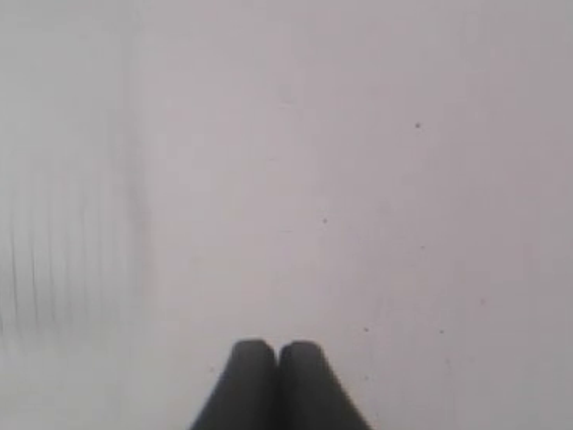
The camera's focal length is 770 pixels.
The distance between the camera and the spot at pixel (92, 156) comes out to 28.3 cm.
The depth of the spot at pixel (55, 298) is 29.1 cm.
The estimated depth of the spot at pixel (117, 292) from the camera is 28.8 cm.
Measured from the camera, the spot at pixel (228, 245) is 28.2 cm away.
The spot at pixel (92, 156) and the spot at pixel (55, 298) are 5.7 cm apart.
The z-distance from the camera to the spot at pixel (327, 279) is 27.9 cm.
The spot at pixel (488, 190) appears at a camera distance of 27.1 cm.
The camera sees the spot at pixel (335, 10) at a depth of 26.9 cm.
